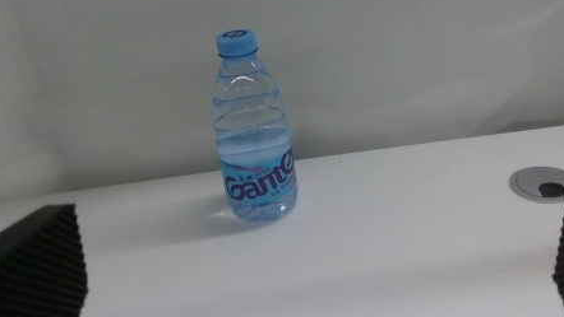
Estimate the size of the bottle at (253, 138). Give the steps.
Actual span: about 16.9 cm
Edge pixels: (237, 29), (265, 221)
Span in pixels = sqrt((265 - 237)^2 + (221 - 29)^2) = 194 px
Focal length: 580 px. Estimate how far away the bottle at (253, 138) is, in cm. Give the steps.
Distance = focal length * actual span / span in pixels = 580 * 16.9 / 194 = 50.5 cm
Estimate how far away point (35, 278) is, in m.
0.10
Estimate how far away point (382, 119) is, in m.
0.63
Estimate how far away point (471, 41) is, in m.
0.61
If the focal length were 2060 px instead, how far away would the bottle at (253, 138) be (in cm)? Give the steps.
Distance = focal length * actual span / span in pixels = 2060 * 16.9 / 194 = 179.5 cm
